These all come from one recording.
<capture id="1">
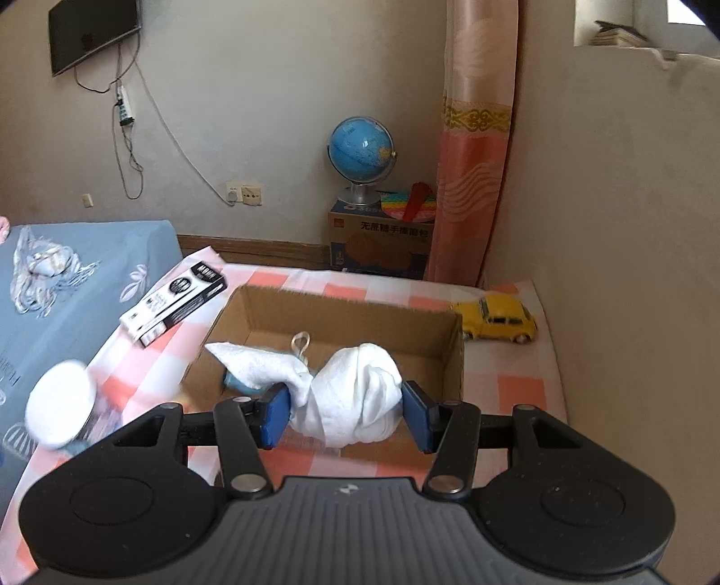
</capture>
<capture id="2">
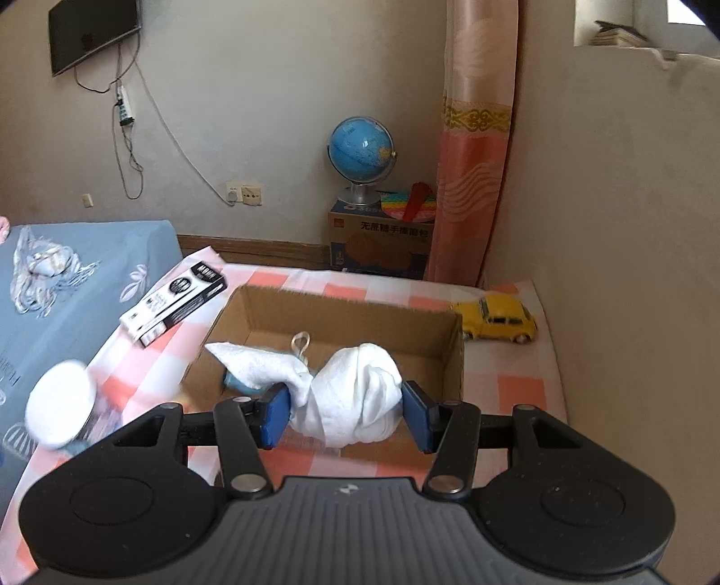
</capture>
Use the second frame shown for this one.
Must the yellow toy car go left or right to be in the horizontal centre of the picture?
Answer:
left
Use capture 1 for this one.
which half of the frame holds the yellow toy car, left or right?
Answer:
right
